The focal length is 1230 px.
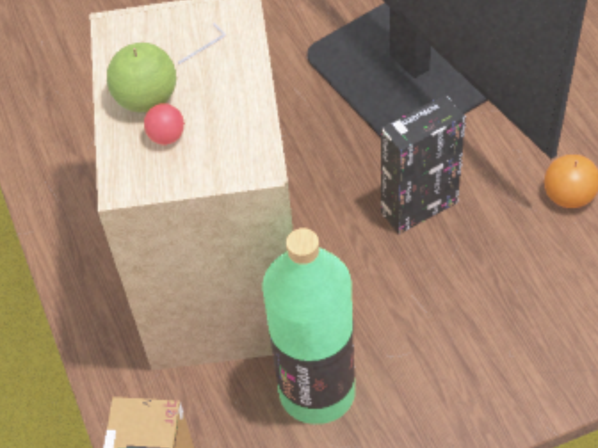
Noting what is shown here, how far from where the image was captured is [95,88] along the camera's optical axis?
1.254 metres

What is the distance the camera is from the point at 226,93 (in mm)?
1239

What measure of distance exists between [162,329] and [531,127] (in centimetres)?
48.0

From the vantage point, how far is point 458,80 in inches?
64.86

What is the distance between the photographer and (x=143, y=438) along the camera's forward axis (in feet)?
3.855

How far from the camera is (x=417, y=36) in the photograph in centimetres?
158.8

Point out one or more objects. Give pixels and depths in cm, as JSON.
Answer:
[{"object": "bottle", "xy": [310, 329], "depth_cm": 120.9}]

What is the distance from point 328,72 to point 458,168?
27.5 cm

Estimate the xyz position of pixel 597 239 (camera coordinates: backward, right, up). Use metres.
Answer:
(-1.509, 0.356, -0.019)

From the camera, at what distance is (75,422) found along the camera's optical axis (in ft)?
7.627

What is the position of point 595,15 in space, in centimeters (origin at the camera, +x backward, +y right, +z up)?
(-171.0, 39.8, 28.2)

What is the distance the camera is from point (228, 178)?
1179 mm

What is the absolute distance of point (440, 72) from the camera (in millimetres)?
1658
